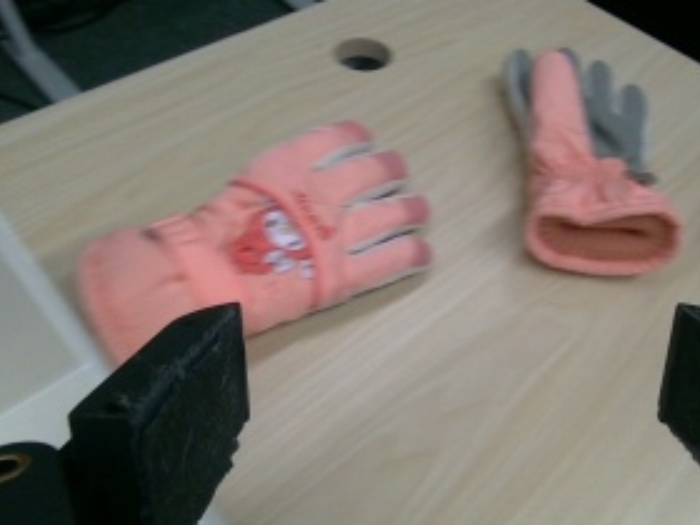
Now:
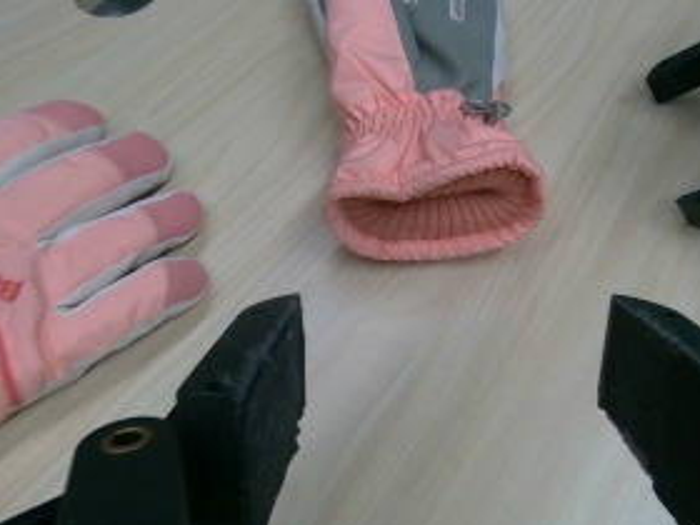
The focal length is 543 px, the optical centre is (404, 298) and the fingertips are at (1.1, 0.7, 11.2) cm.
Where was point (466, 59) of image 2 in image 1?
[627, 141]
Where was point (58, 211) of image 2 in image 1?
[353, 190]
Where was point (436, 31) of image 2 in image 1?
[606, 118]
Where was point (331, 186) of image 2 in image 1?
[535, 208]
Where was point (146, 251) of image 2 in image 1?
[400, 228]
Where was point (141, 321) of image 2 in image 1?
[396, 271]
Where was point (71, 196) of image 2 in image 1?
[360, 182]
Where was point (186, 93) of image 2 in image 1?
[412, 131]
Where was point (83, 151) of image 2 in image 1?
[367, 156]
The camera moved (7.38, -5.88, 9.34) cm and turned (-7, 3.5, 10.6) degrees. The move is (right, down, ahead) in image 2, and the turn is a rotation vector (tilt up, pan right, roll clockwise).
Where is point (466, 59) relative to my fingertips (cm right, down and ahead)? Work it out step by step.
Match in image 1: (627, 141)
Lens distortion: small
Corrected for the turn = (627, 141) rotated by (7, -3.5, -10.6) degrees = (560, 34)
Parallax in x = 560 − 466 = 94 px
Pixels from centre = 560 − 404 = 156 px
Depth = (focal length × move right − pixels from centre × move ahead) / parallax = (543 × 7.38 − 156 × 9.34) / 94 = (4007.34 − 1457.04) / 94 = 2550.3 / 94 = 27.1 cm
Right of the camera = (x − centre x) × depth / focal length = (466 − 404) × 27.1 / 543 = 3.1 cm
Down from the camera = (y − centre y) × depth / focal length = (59 − 298) × 27.1 / 543 = -11.9 cm
From the fingertips = (right, down, depth) − fingertips = (3.1, -11.9, 27.1) − (1.1, 0.7, 11.2) = (2.0, -12.6, 15.9) cm
Between the fingers? no
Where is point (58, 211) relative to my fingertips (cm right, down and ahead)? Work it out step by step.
Match in image 1: (353, 190)
Lens distortion: small
Corrected for the turn = (353, 190) rotated by (7, -3.5, -10.6) degrees = (291, 133)
Parallax in x = 291 − 58 = 233 px
Pixels from centre = 291 − 404 = -113 px
Depth = (focal length × move right − pixels from centre × move ahead) / parallax = (543 × 7.38 − (-113) × 9.34) / 233 = (4007.34 − (-1055.42)) / 233 = 5062.76 / 233 = 21.7 cm
Right of the camera ≈ -13.9 cm
Down from the camera ≈ -3.6 cm
From the fingertips = (right, down, depth) − fingertips = (-13.9, -3.6, 21.7) − (1.1, 0.7, 11.2) = (-15.0, -4.3, 10.5) cm
Between the fingers? no
